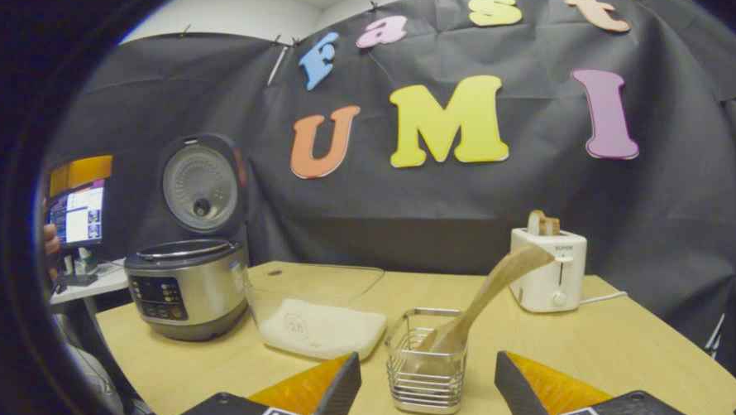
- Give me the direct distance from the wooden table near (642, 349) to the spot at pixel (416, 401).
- 0.37 meters
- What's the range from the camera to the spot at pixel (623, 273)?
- 0.47 meters
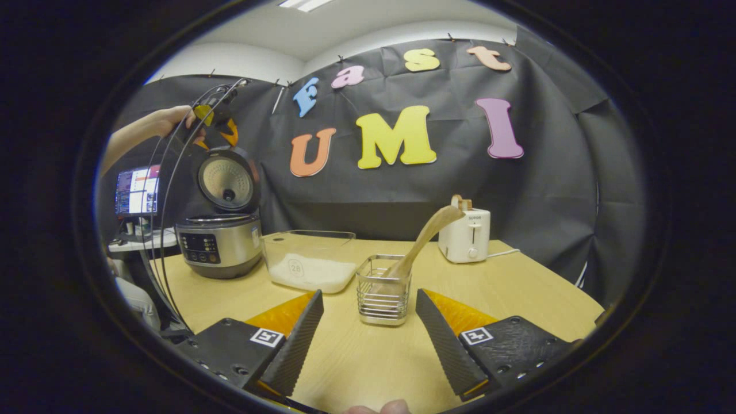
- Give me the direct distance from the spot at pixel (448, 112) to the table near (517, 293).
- 0.76 meters
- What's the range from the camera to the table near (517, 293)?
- 0.27 meters
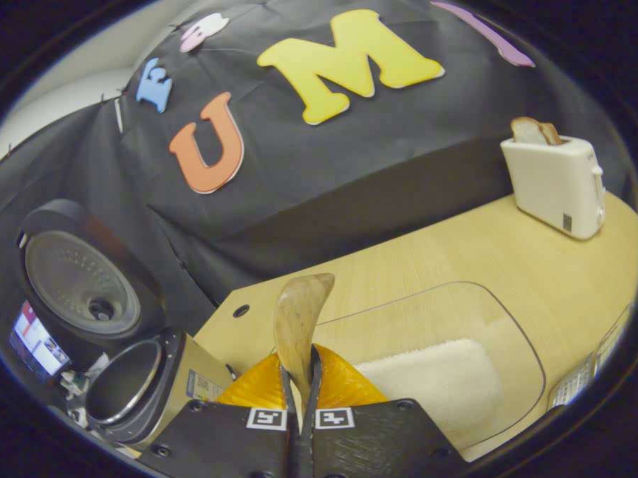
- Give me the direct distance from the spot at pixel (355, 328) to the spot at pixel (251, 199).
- 0.48 meters
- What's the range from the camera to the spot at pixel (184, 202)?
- 0.73 meters
